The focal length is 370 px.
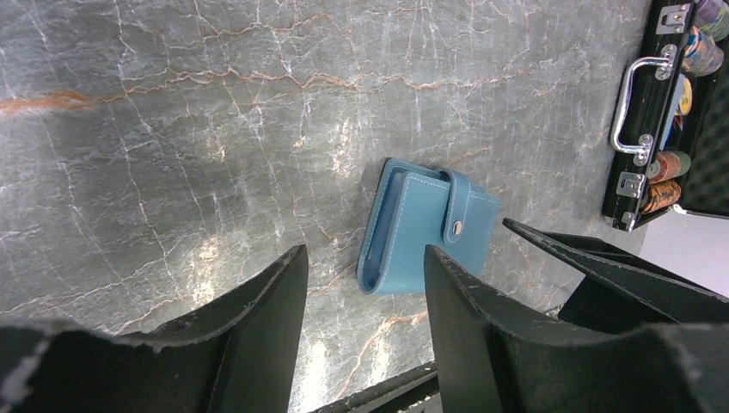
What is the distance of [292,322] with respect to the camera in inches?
4.46

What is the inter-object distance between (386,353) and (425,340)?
0.140 ft

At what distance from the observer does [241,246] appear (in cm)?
16.9

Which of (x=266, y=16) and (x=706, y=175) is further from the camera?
(x=706, y=175)

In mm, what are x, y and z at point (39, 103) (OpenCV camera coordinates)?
(-102, -32, 114)

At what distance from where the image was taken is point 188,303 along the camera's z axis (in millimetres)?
159

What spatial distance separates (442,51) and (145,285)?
19.5 centimetres

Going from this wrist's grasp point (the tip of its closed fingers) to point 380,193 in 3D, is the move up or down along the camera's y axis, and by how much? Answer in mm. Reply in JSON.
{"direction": "up", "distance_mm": 27}

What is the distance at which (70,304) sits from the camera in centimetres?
13.2

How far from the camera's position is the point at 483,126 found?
26.5 cm

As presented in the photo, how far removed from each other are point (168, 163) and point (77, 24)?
0.050 metres

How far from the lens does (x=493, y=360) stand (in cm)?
6.5

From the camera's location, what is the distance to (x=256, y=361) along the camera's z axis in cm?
7.7

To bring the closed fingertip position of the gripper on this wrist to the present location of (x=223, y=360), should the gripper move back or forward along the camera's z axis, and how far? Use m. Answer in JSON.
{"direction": "back", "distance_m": 0.089}

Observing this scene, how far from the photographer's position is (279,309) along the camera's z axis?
9.7 cm

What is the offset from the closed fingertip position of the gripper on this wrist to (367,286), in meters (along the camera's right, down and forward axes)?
(0.000, 0.027, 0.064)

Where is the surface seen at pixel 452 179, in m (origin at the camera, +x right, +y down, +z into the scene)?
(0.050, -0.018, 0.228)

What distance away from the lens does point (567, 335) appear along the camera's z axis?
0.203ft

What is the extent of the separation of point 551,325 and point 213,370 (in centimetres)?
6.1

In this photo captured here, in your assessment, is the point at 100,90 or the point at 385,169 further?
the point at 385,169

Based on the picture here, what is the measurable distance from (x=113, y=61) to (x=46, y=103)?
0.024m

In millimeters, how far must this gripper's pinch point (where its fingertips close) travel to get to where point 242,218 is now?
59

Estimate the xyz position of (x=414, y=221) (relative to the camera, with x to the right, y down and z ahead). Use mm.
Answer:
(25, 8, 212)

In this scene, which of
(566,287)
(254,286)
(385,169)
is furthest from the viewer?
(566,287)

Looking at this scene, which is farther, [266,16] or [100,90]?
[266,16]

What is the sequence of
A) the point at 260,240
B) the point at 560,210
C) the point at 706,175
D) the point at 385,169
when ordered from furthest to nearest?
the point at 706,175 → the point at 560,210 → the point at 385,169 → the point at 260,240
